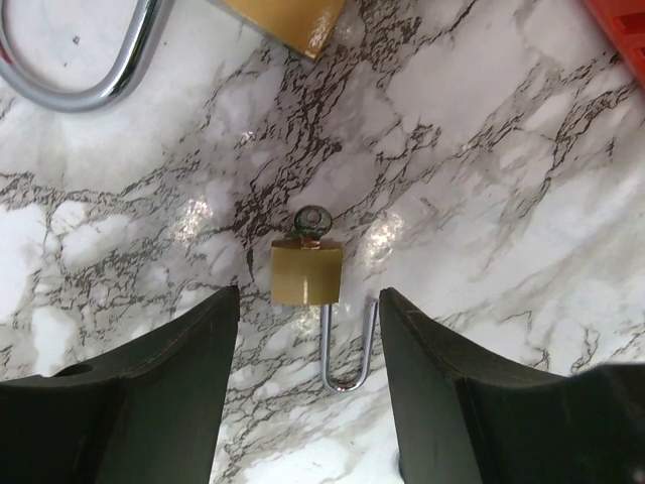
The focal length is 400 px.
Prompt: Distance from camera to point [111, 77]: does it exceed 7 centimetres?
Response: yes

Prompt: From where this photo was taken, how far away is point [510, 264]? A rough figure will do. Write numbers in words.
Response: nineteen centimetres

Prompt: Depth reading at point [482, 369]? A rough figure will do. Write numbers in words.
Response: eight centimetres

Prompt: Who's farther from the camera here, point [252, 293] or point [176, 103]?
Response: point [252, 293]

